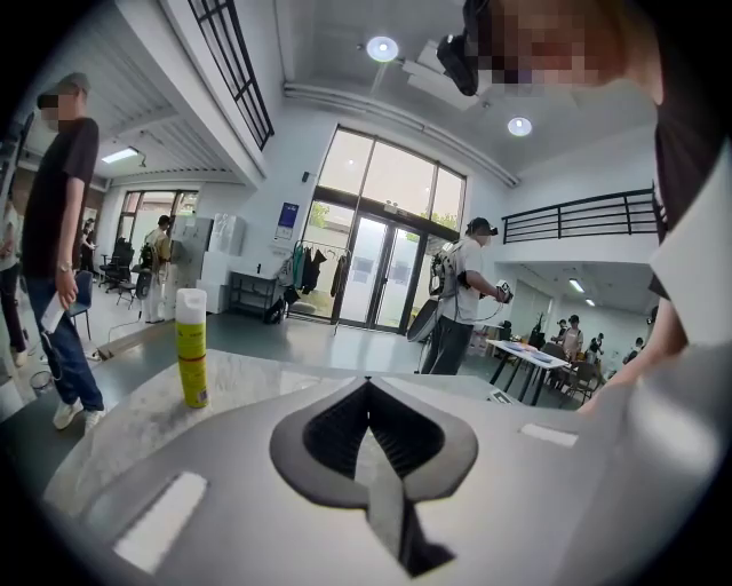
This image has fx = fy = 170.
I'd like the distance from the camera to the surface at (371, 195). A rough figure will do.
Roughly 3.3 meters
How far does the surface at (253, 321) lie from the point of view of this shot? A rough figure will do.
Roughly 2.5 meters
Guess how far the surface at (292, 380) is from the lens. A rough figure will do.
Roughly 0.4 meters
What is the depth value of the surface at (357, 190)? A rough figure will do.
Roughly 3.3 meters
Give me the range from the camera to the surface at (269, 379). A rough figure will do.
Roughly 0.4 meters
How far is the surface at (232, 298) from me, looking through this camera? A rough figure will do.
Roughly 2.6 meters
